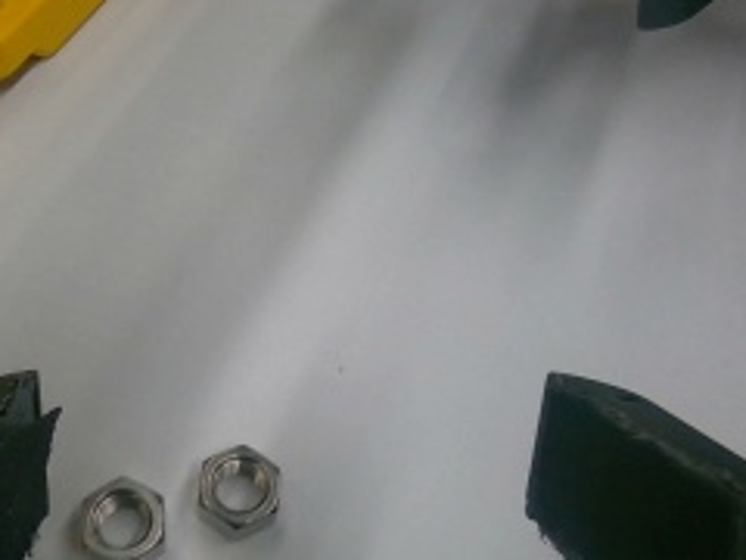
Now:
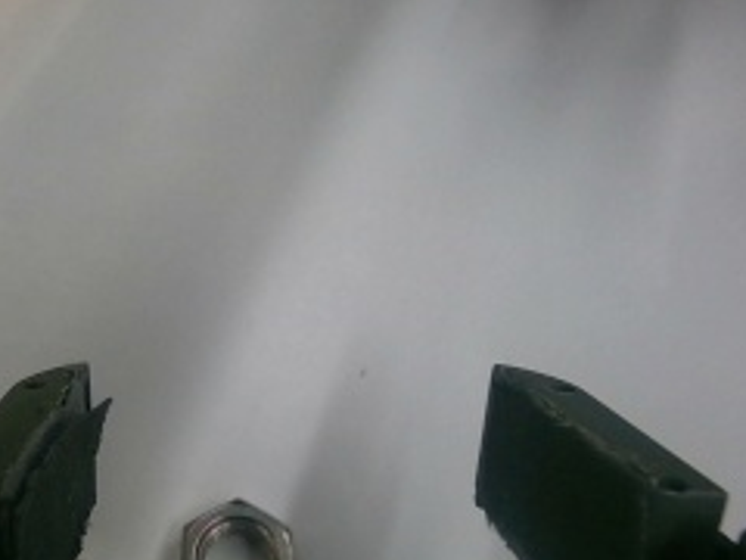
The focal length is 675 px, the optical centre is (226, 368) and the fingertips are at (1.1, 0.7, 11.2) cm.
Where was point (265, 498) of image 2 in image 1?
[265, 447]
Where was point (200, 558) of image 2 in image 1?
[214, 483]
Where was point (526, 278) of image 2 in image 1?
[474, 306]
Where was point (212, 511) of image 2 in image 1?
[224, 452]
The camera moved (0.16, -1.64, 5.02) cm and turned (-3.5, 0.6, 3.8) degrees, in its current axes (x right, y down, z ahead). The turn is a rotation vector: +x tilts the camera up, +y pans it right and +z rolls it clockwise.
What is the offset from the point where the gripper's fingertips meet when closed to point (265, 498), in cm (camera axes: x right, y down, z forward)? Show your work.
In image 1: (265, 447)
Lens distortion: small
Without the rotation = (265, 447) rotated by (3.5, -0.6, -3.8) degrees = (261, 403)
Disparity in y = 403 - 498 = -95 px
Pixels from centre = 403 - 368 = 35 px
Depth = (focal length * move down - pixels from centre * move ahead) / disparity = (675 * (-1.64) - 35 * 5.02) / (-95) = (-1107 - 175.7) / (-95) = -1282.7 / (-95) = 13.5 cm
Right of the camera = (x - centre x) * depth / focal length = (265 - 226) * 13.5 / 675 = 0.8 cm
Down from the camera = (y - centre y) * depth / focal length = (498 - 368) * 13.5 / 675 = 2.6 cm
Offset = (right, down, depth) - fingertips = (0.8, 2.6, 13.5) - (1.1, 0.7, 11.2) = (-0.3, 1.9, 2.3) cm
Between the fingers? no
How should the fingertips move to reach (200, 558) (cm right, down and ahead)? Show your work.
In image 1: (214, 483)
Lens distortion: small
Without the rotation = (214, 483) rotated by (3.5, -0.6, -3.8) degrees = (213, 442)
Disparity in y = 442 - 558 = -116 px
Pixels from centre = 442 - 368 = 74 px
Depth = (focal length * move down - pixels from centre * move ahead) / disparity = (675 * (-1.64) - 74 * 5.02) / (-116) = (-1107 - 371.48) / (-116) = -1478.48 / (-116) = 12.7 cm
Right of the camera = (x - centre x) * depth / focal length = (200 - 226) * 12.7 / 675 = -0.5 cm
Down from the camera = (y - centre y) * depth / focal length = (558 - 368) * 12.7 / 675 = 3.6 cm
Offset = (right, down, depth) - fingertips = (-0.5, 3.6, 12.7) - (1.1, 0.7, 11.2) = (-1.6, 2.9, 1.5) cm
Between the fingers? no
